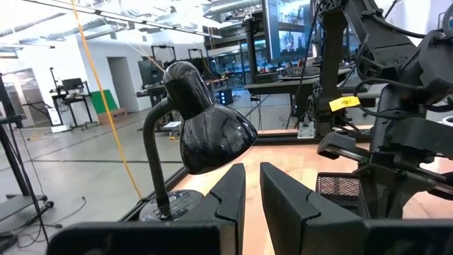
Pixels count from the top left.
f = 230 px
The distance separating the black desk lamp from the fingertips is 225 millimeters.
